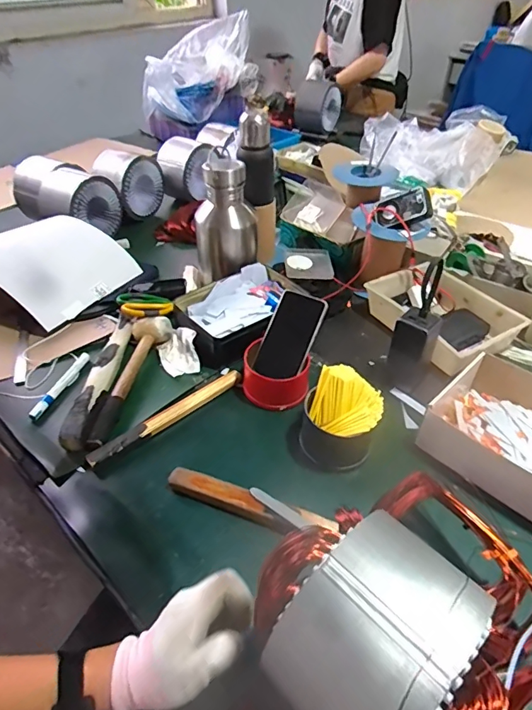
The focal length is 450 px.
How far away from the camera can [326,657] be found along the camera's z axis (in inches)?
11.84

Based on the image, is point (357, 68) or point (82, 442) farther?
point (357, 68)

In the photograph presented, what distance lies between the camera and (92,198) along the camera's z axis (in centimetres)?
103.2

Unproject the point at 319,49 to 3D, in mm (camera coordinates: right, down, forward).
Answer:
(236, -1340, 1993)

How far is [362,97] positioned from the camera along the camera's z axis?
6.221ft

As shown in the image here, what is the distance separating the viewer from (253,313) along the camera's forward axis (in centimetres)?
82.7

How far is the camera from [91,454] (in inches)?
24.40

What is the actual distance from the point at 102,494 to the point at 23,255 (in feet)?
1.818

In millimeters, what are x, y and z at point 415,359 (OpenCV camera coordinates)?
(225, 6, 686)

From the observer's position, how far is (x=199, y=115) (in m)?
1.468

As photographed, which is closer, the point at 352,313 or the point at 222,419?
the point at 222,419

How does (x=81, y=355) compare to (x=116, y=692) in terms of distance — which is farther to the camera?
(x=81, y=355)

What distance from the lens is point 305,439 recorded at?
2.168 feet

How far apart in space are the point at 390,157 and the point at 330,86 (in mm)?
346

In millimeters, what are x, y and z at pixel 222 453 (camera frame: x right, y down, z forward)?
(-62, 140, 644)

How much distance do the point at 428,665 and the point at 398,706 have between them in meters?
0.030

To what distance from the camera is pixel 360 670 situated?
0.288 metres

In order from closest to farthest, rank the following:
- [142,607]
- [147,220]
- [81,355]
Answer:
[142,607]
[81,355]
[147,220]

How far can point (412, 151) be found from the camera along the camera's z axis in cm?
142.9

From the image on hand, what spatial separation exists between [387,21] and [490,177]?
2.508 ft

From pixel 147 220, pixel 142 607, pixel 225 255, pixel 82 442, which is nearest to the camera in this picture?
pixel 142 607

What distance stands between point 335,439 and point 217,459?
172 mm

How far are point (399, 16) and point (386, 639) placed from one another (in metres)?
2.104
